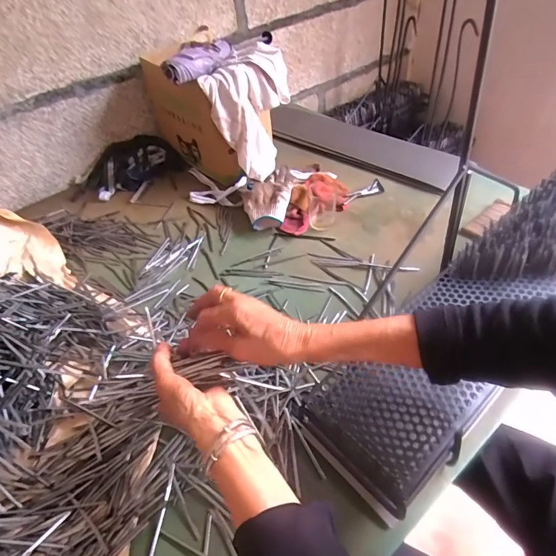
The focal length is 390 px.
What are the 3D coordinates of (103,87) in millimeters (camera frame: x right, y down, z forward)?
(-439, -479, 971)

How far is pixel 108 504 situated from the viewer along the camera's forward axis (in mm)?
458

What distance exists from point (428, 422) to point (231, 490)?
22.3cm

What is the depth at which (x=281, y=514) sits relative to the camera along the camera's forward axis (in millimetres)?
297

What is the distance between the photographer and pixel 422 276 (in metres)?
0.681

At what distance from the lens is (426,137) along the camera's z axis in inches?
58.13

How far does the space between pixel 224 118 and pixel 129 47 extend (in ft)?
1.295

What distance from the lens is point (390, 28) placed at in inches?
53.82

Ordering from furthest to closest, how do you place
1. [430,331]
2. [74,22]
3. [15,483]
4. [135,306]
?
[74,22]
[135,306]
[15,483]
[430,331]

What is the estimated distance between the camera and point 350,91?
159.5 centimetres

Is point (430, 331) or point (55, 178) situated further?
point (55, 178)

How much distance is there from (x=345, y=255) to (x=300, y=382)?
0.934 feet

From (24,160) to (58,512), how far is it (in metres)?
0.822

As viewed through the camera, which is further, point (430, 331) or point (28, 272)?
point (28, 272)

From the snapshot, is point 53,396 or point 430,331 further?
point 53,396

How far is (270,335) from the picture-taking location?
39.1 centimetres

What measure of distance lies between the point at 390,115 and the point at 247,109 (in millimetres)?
1047

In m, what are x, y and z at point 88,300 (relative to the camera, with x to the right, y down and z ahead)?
(-0.318, 0.038, 0.649)

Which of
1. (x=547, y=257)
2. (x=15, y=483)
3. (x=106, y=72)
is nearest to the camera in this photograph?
(x=15, y=483)

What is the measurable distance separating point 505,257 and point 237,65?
615 mm

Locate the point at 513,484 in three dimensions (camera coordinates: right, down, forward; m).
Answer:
(0.302, 0.265, 0.496)

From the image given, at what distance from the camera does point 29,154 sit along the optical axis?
0.934 metres

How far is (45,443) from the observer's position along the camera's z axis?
51.7 cm
